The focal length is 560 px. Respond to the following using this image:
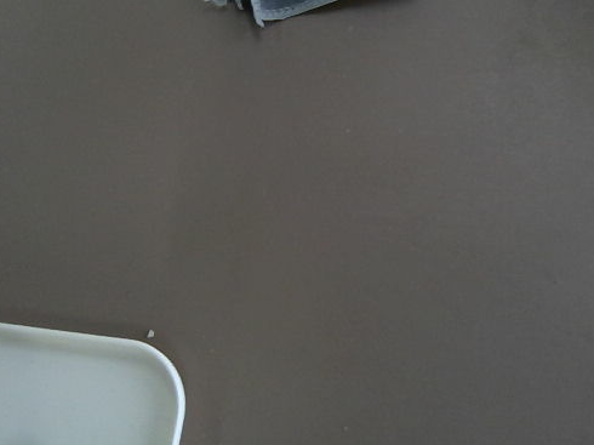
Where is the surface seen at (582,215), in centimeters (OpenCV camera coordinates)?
(14.7, -0.4, 28.3)

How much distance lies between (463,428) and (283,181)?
16.0 centimetres

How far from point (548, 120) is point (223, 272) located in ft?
0.641

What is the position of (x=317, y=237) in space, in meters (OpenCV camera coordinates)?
(0.011, 0.008, 0.306)

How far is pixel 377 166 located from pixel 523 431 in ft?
0.500

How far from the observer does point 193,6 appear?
1.178 ft

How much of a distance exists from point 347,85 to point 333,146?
0.038 meters

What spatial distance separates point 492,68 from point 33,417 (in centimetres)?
31.7

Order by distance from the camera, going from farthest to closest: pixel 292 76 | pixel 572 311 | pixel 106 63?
1. pixel 106 63
2. pixel 292 76
3. pixel 572 311

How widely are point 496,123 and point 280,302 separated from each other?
0.503 feet

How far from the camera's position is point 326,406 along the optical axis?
28.3 cm

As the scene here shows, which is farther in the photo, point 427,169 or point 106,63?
point 106,63

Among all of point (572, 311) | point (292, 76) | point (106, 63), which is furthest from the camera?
point (106, 63)

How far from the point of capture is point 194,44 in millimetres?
352

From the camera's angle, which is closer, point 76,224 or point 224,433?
point 224,433

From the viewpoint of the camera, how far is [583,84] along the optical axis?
299 mm

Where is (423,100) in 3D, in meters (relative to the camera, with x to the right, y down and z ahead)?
(0.072, -0.069, 0.314)

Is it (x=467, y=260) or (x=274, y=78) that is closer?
(x=467, y=260)

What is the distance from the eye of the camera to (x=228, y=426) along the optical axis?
28.9 cm

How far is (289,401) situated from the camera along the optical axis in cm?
28.7

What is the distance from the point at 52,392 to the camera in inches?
12.20

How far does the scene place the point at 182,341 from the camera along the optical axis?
305 mm

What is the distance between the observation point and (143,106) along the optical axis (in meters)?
0.347
